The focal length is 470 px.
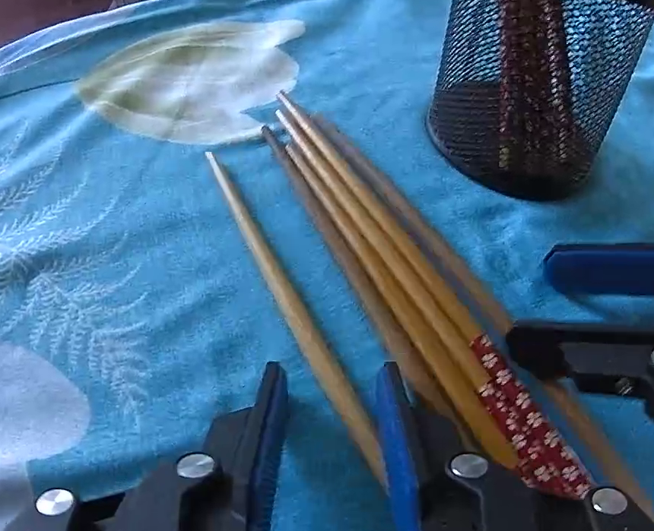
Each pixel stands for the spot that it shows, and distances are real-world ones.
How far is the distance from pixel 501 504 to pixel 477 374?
0.06m

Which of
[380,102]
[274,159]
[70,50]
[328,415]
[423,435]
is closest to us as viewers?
[423,435]

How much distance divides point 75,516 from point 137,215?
4.88 inches

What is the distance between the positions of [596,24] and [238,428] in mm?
156

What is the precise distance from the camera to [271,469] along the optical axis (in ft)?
0.31

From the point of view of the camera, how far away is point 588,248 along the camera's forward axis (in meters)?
0.14

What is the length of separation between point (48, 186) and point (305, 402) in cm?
14.3

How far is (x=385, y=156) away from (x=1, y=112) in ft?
0.69

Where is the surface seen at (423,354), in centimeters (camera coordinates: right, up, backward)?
(2.8, -2.6, -13.4)

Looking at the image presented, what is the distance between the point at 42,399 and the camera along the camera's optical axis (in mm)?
121

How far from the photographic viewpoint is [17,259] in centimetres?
14.9

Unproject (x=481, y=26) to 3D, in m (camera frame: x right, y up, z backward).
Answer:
(0.055, 0.085, -0.145)

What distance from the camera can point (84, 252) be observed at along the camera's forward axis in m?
0.15

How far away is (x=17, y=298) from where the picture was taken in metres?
0.14

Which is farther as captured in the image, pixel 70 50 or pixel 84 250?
pixel 70 50

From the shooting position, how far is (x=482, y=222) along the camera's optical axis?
171 millimetres

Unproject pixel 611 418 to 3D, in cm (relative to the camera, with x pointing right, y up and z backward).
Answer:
(9.1, -4.9, -12.3)

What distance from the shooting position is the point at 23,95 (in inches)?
8.46

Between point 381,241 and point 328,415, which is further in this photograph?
point 381,241

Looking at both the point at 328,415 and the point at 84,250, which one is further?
the point at 84,250

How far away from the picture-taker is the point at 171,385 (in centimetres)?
12.8

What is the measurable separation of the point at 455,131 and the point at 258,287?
103 millimetres

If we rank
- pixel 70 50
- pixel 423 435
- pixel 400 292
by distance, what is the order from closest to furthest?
pixel 423 435 → pixel 400 292 → pixel 70 50
